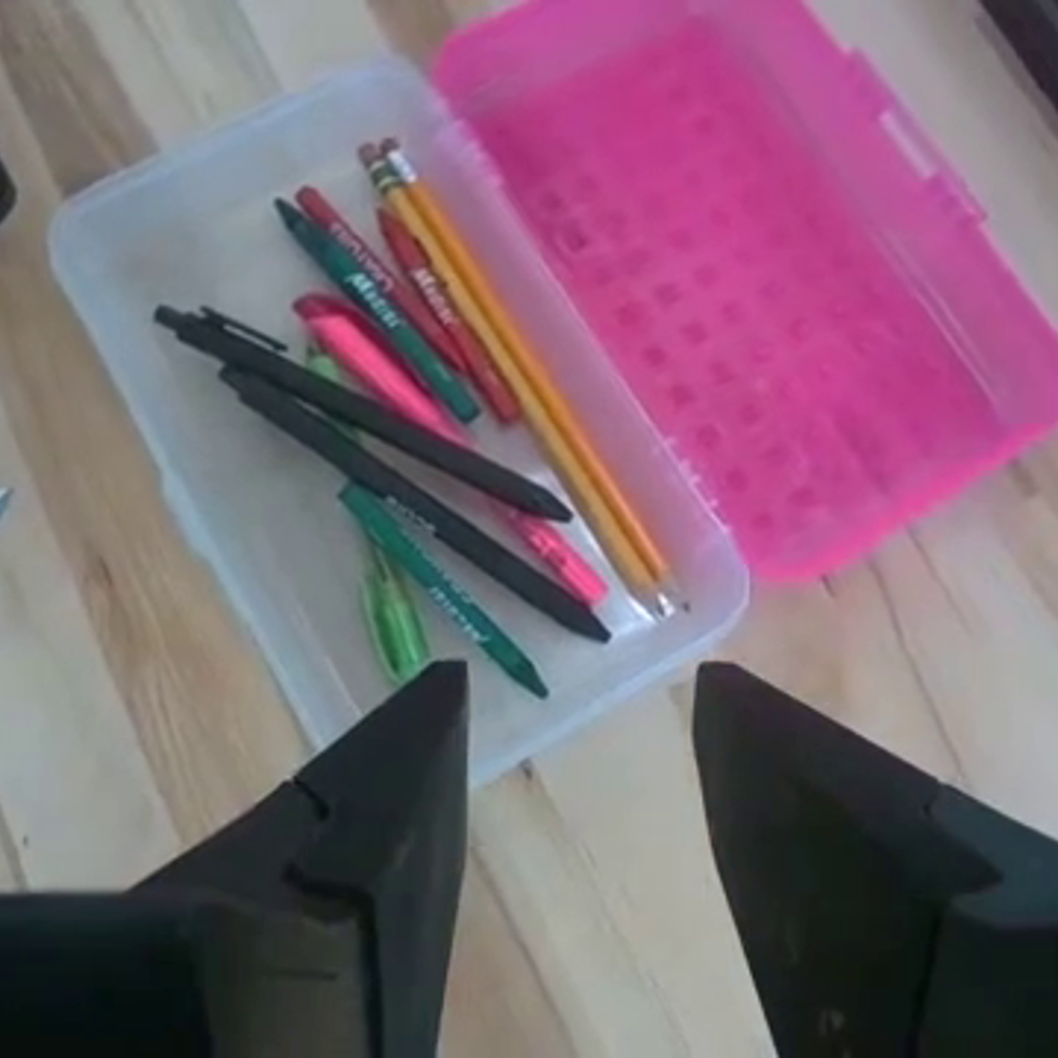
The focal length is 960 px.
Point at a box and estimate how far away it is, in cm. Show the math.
Pixel: (800, 351)
Endpoints: (390, 59), (733, 617)
Apparent size = sqrt((733 - 390)**2 + (617 - 59)**2) = 655 px
True size ~ 20.7 cm
Distance from the camera = focal length * true size / apparent size = 960 * 20.7 / 655 = 30.3 cm
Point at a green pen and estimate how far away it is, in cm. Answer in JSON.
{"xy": [324, 248], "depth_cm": 32.0}
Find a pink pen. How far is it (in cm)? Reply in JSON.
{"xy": [336, 324], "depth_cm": 30.9}
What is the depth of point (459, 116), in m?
0.338
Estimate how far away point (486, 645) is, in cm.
29.3
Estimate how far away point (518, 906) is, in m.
0.286
